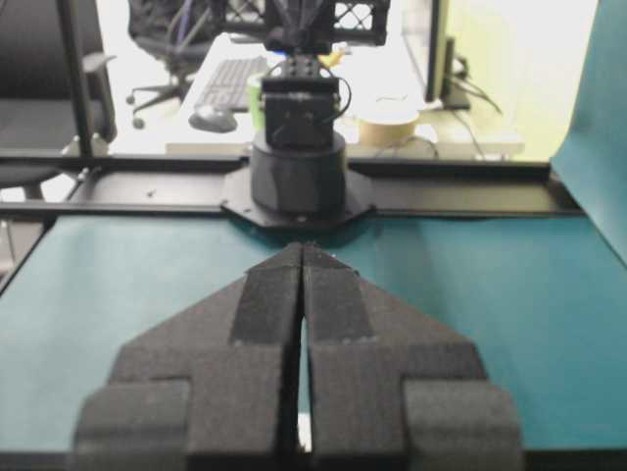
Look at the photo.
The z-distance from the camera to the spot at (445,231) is 0.75 m.
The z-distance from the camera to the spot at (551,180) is 0.89 m.
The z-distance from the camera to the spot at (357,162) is 0.89 m.
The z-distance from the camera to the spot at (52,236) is 0.72 m.
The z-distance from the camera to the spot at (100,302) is 0.62 m.
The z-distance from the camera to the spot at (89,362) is 0.54 m.
